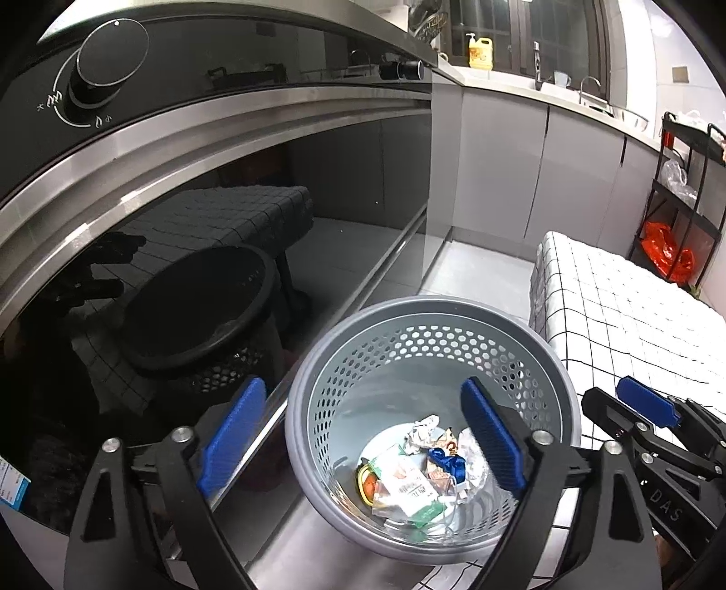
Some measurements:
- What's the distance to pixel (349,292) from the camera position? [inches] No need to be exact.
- 17 in
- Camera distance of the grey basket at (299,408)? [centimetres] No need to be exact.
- 21 cm
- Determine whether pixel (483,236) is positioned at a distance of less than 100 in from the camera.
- yep
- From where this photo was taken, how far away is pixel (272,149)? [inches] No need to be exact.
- 8 in
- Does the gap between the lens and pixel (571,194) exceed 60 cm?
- yep
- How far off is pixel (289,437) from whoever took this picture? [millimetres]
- 192 mm
